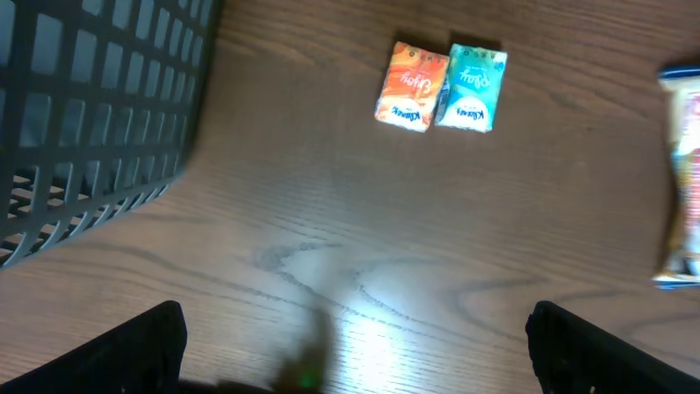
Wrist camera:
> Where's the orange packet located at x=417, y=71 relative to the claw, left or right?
right
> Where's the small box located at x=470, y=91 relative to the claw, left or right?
right
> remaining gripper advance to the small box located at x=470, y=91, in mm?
264 mm
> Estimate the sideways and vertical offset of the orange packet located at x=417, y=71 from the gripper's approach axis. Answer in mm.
right 59 mm, then up 32 mm
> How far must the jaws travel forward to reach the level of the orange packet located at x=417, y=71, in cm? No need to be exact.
28 cm
